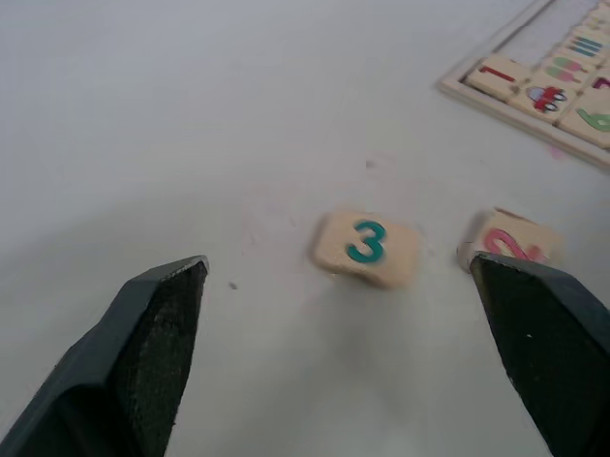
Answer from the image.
Estimate how far the spot at pixel (394, 338) lies from the spot at pixel (179, 307) in the physical scene. In cm, please.

7.6

Can you tell me whether the spot at pixel (476, 39) or the spot at pixel (484, 128) is closer to the camera?

spot at pixel (484, 128)

If I'm looking through this camera, how far away is the spot at pixel (400, 342), in cm?

12.7

